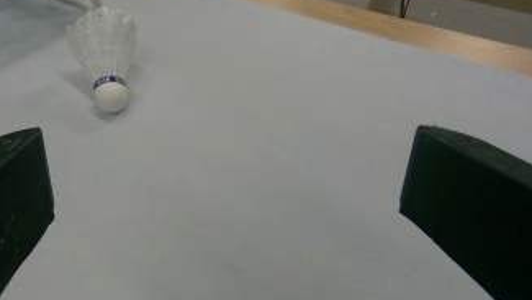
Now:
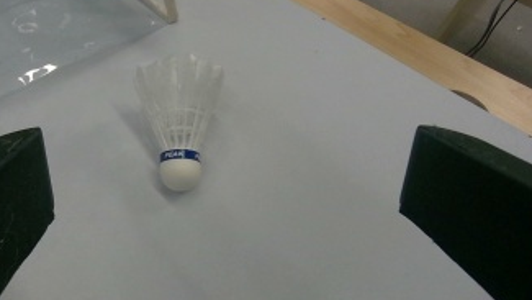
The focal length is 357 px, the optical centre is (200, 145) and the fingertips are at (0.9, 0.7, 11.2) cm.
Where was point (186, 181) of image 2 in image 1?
[115, 100]
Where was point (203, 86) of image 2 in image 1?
[118, 30]
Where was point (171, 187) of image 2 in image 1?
[104, 108]
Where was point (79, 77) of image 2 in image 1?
[25, 60]
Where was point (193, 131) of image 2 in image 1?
[116, 63]
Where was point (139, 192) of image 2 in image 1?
[82, 120]
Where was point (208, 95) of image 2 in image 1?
[124, 38]
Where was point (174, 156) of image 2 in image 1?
[102, 82]
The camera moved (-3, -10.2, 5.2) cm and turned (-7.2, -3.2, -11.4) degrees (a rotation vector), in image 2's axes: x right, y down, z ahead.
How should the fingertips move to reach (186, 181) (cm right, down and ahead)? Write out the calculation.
Same point in image 1: (115, 100)
Lens distortion: small
Corrected for the turn = (115, 100) rotated by (7.2, 3.2, 11.4) degrees = (149, 40)
Disparity in y = 40 − 181 = -141 px
Pixels from centre = 40 − 145 = -105 px
Depth = (focal length × move down − pixels from centre × move ahead) ÷ disparity = (357 × (-10.2) − (-105) × 5.2) ÷ (-141) = (-3641.4 − (-546)) ÷ (-141) = -3095.4 ÷ (-141) = 22.0 cm
Right of the camera = (x − centre x) × depth ÷ focal length = (186 − 200) × 22.0 ÷ 357 = -0.9 cm
Down from the camera = (y − centre y) × depth ÷ focal length = (181 − 145) × 22.0 ÷ 357 = 2.2 cm
Offset = (right, down, depth) − fingertips = (-0.9, 2.2, 22.0) − (0.9, 0.7, 11.2) = (-1.8, 1.5, 10.8) cm
Between the fingers? no
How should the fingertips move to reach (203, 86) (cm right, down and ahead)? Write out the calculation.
Same point in image 1: (118, 30)
Lens distortion: small
Corrected for the turn = (118, 30) rotated by (7.2, 3.2, 11.4) degrees = (165, -33)
Disparity in y = -33 − 86 = -119 px
Pixels from centre = -33 − 145 = -178 px
Depth = (focal length × move down − pixels from centre × move ahead) ÷ disparity = (357 × (-10.2) − (-178) × 5.2) ÷ (-119) = (-3641.4 − (-925.6)) ÷ (-119) = -2715.8 ÷ (-119) = 22.8 cm
Right of the camera = (x − centre x) × depth ÷ focal length = (203 − 200) × 22.8 ÷ 357 = 0.2 cm
Down from the camera = (y − centre y) × depth ÷ focal length = (86 − 145) × 22.8 ÷ 357 = -3.8 cm
Offset = (right, down, depth) − fingertips = (0.2, -3.8, 22.8) − (0.9, 0.7, 11.2) = (-0.7, -4.5, 11.6) cm
Between the fingers? no
